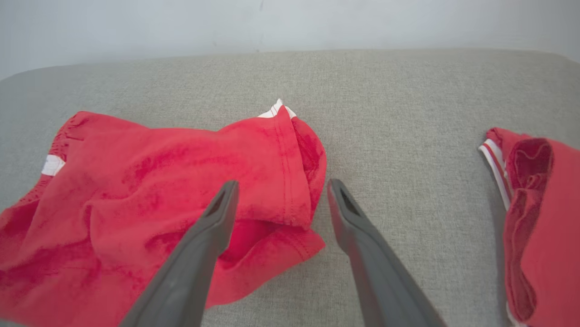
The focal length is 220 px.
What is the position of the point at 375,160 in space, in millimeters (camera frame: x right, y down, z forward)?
(78, -19, 208)

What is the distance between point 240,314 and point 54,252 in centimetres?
17.1

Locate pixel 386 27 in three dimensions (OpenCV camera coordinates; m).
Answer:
(0.175, -0.281, 0.404)

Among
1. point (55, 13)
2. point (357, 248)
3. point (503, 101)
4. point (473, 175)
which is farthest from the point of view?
point (55, 13)

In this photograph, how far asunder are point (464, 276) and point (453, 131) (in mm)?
135

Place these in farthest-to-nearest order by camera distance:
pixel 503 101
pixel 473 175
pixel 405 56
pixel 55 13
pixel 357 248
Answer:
pixel 55 13 → pixel 405 56 → pixel 503 101 → pixel 473 175 → pixel 357 248

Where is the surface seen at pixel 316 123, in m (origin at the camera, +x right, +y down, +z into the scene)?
(0.026, -0.060, 0.236)

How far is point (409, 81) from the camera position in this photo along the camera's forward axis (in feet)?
0.847

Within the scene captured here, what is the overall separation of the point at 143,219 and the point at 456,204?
0.833 ft

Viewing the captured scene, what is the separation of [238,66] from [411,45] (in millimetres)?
340

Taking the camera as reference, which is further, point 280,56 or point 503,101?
point 280,56

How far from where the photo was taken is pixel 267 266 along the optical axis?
160 mm

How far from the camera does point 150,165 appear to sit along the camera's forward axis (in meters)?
0.194

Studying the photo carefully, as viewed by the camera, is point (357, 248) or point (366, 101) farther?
point (366, 101)

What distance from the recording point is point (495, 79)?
0.252 m

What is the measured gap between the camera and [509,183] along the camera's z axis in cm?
17.0

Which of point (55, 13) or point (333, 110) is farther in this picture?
point (55, 13)

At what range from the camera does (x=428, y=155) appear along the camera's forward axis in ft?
0.671

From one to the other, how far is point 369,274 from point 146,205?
7.01 inches

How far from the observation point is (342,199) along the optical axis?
9.6cm

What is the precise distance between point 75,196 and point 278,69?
26.2cm

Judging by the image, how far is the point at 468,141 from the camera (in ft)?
0.683

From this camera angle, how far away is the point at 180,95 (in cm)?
28.7
